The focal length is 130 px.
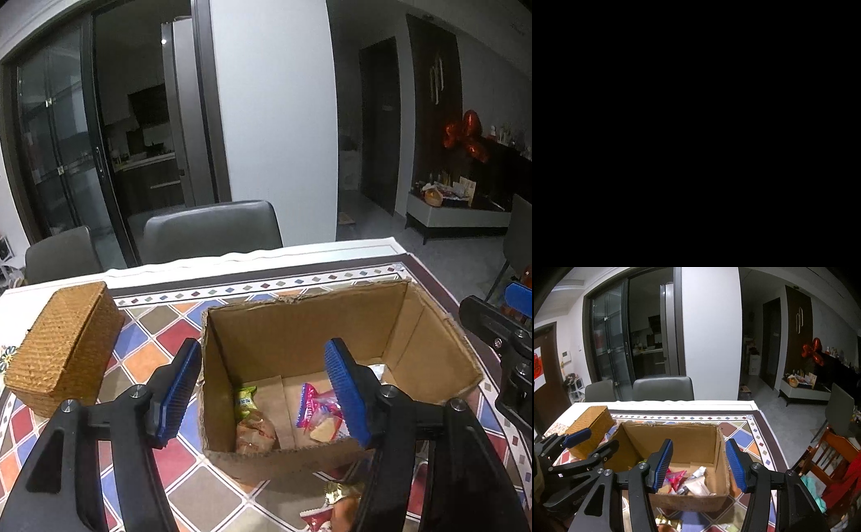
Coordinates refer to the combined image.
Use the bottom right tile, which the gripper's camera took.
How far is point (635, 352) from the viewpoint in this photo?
9.964 feet

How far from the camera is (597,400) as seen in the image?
74.8cm

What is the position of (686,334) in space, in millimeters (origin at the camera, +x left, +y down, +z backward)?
(125, -720, -1101)

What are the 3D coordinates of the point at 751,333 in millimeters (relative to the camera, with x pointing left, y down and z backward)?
(-1570, -2213, -3039)

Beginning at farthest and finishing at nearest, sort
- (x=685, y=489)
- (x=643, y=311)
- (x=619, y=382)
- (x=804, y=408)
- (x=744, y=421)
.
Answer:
(x=643, y=311)
(x=804, y=408)
(x=619, y=382)
(x=744, y=421)
(x=685, y=489)

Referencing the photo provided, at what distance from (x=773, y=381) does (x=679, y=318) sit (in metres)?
2.320

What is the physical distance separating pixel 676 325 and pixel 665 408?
94.5cm

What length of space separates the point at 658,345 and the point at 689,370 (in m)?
2.537

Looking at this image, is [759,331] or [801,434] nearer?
[801,434]

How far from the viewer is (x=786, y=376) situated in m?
1.810

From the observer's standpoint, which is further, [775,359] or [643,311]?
[643,311]

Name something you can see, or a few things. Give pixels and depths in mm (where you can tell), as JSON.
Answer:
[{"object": "silver-white packet", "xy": [697, 483], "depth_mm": 243}, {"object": "red wrapper", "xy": [677, 478], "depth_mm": 253}, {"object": "gold-wrapped sweet", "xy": [668, 523]}, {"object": "wooden chair", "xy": [828, 457]}]

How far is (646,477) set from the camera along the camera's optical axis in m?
0.067

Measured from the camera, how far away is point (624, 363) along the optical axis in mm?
1394

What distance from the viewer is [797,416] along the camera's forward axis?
1600 mm

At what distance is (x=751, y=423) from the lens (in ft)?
1.539

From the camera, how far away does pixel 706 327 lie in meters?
1.048

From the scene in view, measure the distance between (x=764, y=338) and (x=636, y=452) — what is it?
3.415 meters
